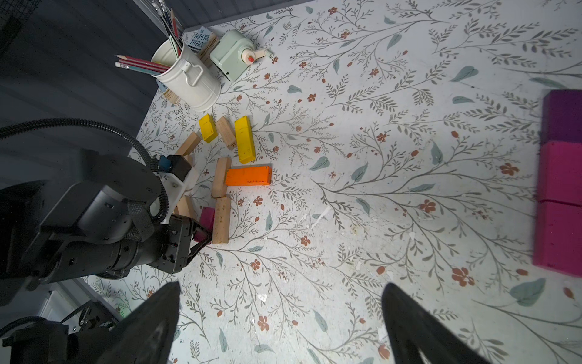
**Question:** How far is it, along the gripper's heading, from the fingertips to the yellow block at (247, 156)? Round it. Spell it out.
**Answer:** twelve inches

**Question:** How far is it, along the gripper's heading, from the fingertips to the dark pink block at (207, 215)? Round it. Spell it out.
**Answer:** ten inches

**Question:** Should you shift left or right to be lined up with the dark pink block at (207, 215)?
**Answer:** left

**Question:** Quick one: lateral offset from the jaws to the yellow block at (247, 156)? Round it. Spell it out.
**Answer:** three inches left

